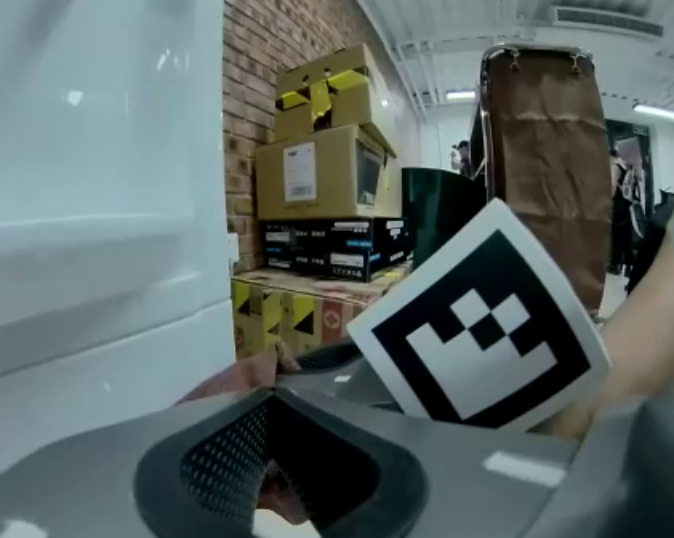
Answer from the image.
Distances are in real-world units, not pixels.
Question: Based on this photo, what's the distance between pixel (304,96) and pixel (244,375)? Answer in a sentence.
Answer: Measured in 3D, the distance from pixel (304,96) to pixel (244,375) is 70cm.

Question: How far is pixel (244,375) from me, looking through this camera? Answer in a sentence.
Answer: From where the picture was taken, pixel (244,375) is about 15cm away.

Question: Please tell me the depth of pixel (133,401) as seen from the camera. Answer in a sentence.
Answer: Pixel (133,401) has a depth from the camera of 9cm.

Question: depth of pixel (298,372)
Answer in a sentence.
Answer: Relative to the camera, pixel (298,372) sits at a depth of 16cm.

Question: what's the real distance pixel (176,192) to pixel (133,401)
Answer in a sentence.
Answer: Taking depth into account, pixel (176,192) and pixel (133,401) are 12cm apart.

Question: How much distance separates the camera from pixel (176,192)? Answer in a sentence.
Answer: The depth at pixel (176,192) is 11cm.

